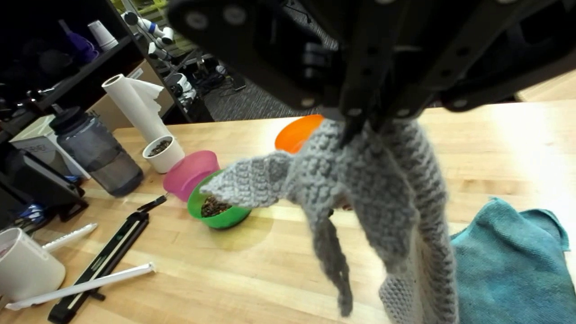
[request] How far from the camera would you say the spot at 364,251 is?
[reply] Roughly 41.0 cm from the viewpoint.
[request] How far from the camera would you say the spot at 350,220 is?
[reply] Looks like 45.4 cm.
[request] What distance is the spot at 452,177 from the camera at?
[reply] Around 45.5 cm.
[request] how far away is the spot at 364,251 from the spot at 452,177
[reply] It's about 16.6 cm.
